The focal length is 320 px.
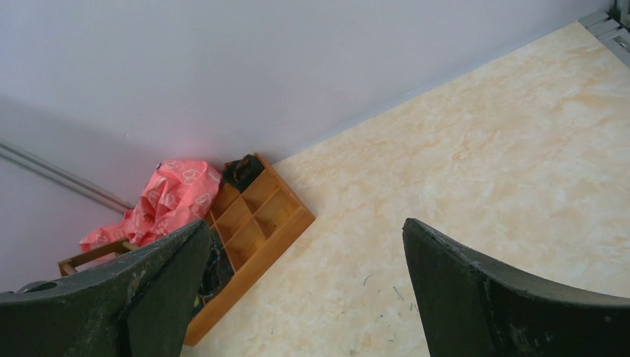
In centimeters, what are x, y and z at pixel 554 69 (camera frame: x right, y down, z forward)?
(37.3, -17.3, 49.5)

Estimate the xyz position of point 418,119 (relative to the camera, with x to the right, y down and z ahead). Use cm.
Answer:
(19.4, -11.5, 60.1)

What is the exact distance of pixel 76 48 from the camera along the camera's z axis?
584mm

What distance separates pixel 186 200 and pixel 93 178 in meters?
0.351

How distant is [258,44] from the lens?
576mm

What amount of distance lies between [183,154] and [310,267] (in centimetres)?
45.0

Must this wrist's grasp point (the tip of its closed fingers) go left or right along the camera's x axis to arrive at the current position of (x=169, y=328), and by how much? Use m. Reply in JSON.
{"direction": "left", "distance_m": 0.044}

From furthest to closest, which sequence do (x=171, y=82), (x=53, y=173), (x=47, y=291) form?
(x=53, y=173) > (x=171, y=82) > (x=47, y=291)

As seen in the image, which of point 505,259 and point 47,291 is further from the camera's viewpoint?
point 505,259

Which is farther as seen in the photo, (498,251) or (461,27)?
(461,27)

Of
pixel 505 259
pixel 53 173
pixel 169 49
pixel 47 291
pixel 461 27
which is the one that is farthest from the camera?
pixel 53 173

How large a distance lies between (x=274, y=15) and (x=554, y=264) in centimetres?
53.4

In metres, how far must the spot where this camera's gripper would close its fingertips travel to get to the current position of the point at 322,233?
0.447

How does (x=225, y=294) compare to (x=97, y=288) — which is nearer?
(x=97, y=288)

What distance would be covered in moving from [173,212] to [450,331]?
2.425 ft

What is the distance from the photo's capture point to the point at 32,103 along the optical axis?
2.219 feet

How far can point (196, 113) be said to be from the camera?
696mm

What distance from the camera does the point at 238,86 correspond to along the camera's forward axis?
644 mm

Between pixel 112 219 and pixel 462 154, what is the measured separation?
943mm

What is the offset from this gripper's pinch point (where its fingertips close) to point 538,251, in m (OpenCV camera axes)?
(0.271, 0.064, 0.230)

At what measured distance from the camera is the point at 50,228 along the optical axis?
79.4 centimetres

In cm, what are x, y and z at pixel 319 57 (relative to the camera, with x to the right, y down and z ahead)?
(0.8, -22.7, 59.3)

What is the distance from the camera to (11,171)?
30.03 inches

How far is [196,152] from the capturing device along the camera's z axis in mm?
787

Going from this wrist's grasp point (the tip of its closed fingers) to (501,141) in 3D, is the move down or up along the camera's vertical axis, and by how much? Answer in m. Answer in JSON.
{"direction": "up", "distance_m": 0.079}

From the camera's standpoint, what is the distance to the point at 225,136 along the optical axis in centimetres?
74.8

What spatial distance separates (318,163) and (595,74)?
0.479 metres
